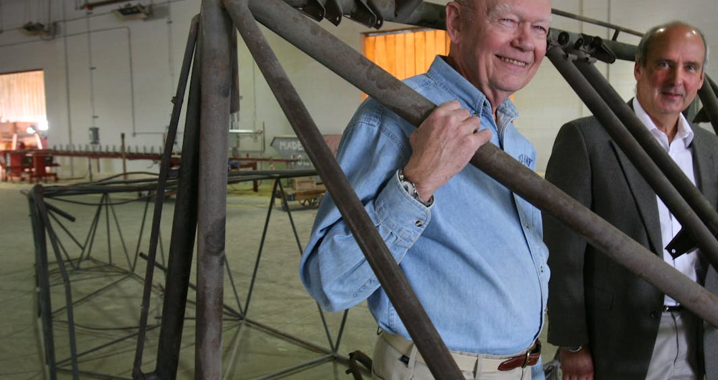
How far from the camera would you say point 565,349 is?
175cm

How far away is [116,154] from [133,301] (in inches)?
319

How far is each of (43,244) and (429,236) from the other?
2585 mm

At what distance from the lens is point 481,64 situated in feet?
3.93

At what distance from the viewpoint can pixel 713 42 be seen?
7.30 meters

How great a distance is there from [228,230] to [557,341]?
276 inches

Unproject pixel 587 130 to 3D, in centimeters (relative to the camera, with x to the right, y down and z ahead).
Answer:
(74, -19, 168)

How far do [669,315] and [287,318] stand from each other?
135 inches

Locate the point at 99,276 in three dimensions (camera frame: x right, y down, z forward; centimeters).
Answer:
(-279, 93, 606)

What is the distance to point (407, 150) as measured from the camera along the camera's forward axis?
1.04 metres

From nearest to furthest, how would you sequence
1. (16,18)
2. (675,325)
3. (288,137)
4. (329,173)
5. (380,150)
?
(329,173)
(380,150)
(675,325)
(288,137)
(16,18)

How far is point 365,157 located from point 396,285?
12.9 inches

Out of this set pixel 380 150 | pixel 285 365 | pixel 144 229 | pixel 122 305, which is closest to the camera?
pixel 380 150

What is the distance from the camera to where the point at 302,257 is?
1.04m

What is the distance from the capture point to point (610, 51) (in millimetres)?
1527

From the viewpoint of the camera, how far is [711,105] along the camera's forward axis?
6.10ft

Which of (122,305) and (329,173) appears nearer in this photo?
(329,173)

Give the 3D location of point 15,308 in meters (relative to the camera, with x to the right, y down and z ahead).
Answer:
(-3.02, 1.05, 5.01)

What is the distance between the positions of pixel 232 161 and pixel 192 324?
21.4 feet

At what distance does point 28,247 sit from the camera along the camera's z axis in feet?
24.2

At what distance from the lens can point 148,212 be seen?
36.2 ft

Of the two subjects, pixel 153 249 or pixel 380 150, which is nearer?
pixel 380 150

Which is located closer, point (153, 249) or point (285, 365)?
point (153, 249)
